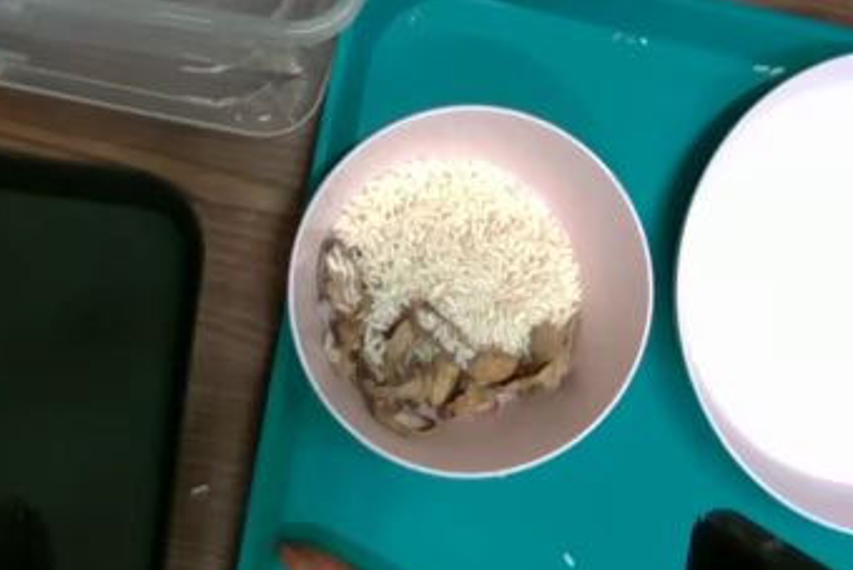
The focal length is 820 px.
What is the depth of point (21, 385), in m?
0.290
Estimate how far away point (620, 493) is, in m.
0.316
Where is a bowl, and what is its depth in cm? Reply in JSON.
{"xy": [508, 440], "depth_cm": 27.7}
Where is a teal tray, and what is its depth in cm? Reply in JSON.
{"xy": [535, 556], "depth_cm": 31.2}
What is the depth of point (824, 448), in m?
0.320
